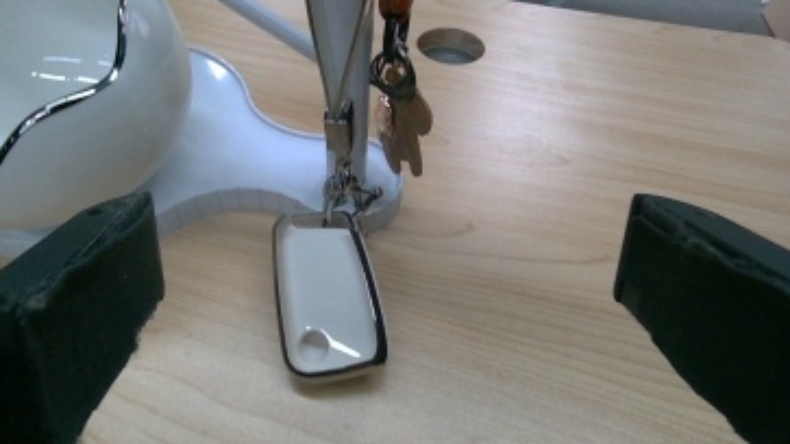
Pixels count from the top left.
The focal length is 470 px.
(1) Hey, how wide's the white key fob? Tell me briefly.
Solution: About 0.04 m.
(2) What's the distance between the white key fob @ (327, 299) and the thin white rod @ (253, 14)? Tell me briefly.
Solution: The distance is about 0.11 m.
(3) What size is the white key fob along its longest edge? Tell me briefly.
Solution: Approximately 0.06 m.
